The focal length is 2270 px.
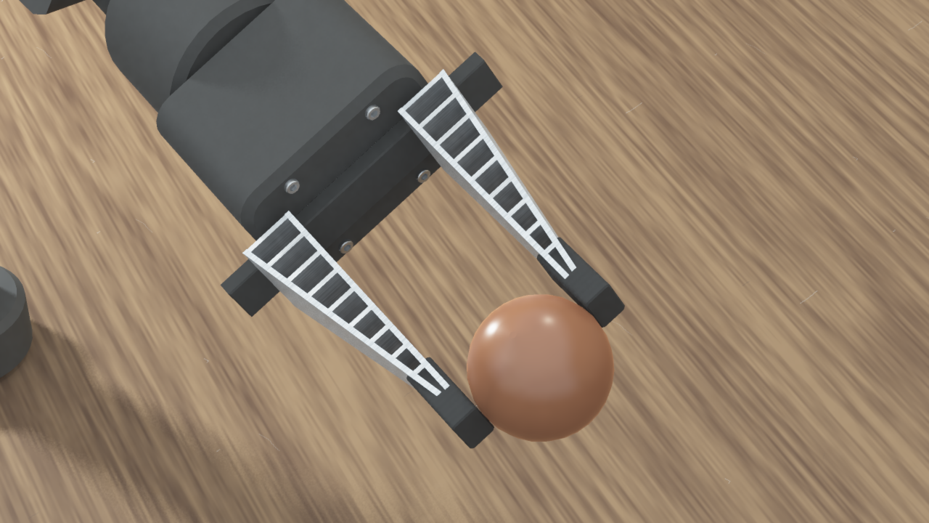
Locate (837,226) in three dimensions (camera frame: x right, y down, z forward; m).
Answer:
(0.216, -0.020, 1.314)

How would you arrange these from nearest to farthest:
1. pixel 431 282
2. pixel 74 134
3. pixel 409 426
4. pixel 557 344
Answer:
pixel 557 344, pixel 409 426, pixel 431 282, pixel 74 134

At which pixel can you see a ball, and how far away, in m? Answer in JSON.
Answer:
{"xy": [540, 367], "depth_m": 0.637}

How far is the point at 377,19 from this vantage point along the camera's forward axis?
150.3 cm

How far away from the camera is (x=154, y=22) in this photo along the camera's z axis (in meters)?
0.747

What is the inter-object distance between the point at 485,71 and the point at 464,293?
0.566 m

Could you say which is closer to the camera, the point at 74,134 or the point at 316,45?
the point at 316,45

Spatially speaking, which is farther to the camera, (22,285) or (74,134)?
(74,134)

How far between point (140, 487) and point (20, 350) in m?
0.124

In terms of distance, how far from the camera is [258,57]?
72.6cm

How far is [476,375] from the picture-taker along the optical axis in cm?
64.8

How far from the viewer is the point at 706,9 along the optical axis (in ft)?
4.922

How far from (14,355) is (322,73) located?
56.4cm

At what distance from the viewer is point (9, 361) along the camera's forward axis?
1225 mm

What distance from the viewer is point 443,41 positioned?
58.26 inches

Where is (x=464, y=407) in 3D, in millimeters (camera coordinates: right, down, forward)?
(0, 42, 653)

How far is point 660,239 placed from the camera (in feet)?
4.296

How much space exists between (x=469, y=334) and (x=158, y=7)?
52.6 cm
